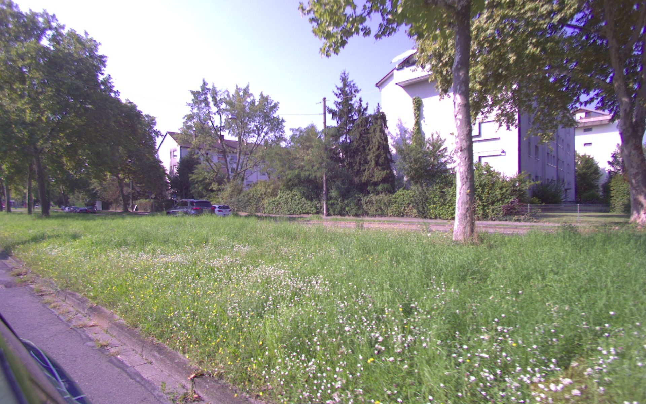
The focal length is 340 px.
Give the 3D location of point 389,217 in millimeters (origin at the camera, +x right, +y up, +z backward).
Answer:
(5942, -1328, -28115)

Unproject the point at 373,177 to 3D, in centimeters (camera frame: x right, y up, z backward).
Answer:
(525, 211, -3142)

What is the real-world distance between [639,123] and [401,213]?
15.2 metres

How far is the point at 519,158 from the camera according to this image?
86.3ft

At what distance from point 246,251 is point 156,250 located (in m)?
1.86

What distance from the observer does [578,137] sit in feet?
213

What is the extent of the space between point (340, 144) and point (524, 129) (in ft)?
50.5

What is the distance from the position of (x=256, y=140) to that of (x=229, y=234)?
3651cm

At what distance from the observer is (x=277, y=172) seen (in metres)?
34.2

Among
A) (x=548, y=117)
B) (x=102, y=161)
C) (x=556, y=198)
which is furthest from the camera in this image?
(x=556, y=198)

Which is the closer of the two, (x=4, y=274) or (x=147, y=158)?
(x=4, y=274)

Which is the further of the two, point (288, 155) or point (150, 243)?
point (288, 155)

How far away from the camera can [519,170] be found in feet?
86.4

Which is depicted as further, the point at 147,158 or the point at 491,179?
the point at 147,158

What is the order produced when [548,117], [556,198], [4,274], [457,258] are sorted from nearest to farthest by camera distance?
[457,258] → [4,274] → [548,117] → [556,198]

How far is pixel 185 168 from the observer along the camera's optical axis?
208 ft

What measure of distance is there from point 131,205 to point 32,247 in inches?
2592

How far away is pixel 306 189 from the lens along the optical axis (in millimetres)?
34299

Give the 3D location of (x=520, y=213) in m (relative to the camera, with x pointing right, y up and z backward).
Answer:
(13.21, -0.83, -21.87)

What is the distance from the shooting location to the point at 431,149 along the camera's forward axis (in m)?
25.5

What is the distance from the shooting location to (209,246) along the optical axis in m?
8.08

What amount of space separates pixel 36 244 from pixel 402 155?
23.0m

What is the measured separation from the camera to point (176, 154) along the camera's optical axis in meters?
65.9
